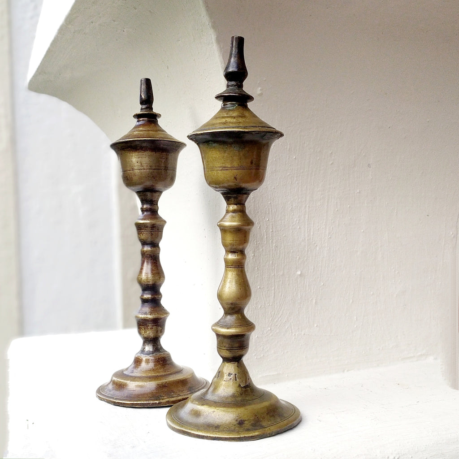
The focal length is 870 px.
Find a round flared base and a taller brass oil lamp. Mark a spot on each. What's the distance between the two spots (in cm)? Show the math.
Round flared base: pixel (232, 417), depth: about 58.0 cm
Taller brass oil lamp: pixel (235, 183), depth: about 58.1 cm
Gap across the image: about 15.7 cm
Depth gap = 58.1 - 58.0 = 0.1 cm
Total distance = sqrt(gap across the image^2 + depth gap^2) = sqrt(15.7^2 + 0.1^2) = 15.7 cm
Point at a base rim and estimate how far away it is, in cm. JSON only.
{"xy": [150, 391], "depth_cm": 65.9}
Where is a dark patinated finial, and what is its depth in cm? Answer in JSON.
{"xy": [235, 74], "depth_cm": 58.8}
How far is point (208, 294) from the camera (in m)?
0.721
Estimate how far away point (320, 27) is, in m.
0.686
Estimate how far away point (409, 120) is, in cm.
74.7
